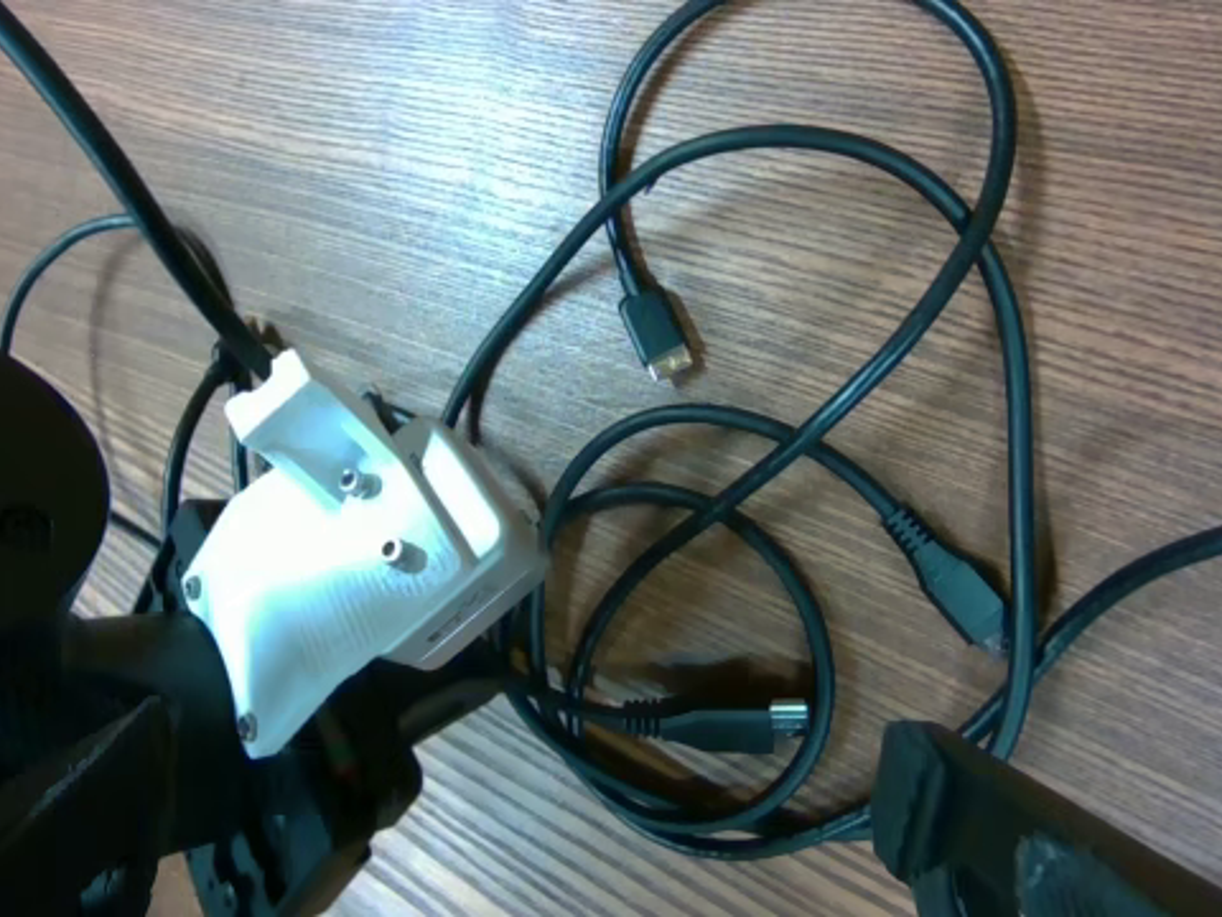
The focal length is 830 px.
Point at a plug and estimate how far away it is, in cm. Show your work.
Location: (955, 584)
Edges: (896, 513), (1004, 645)
Apparent size = √((1004 − 896)² + (645 − 513)²) = 171 px
Actual size ≈ 4.2 cm
Depth = focal length × actual size ÷ apparent size = 830 × 4.2 ÷ 171 = 20.4 cm
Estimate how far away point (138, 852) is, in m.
0.086
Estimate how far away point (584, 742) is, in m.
0.265
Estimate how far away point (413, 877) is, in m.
0.299
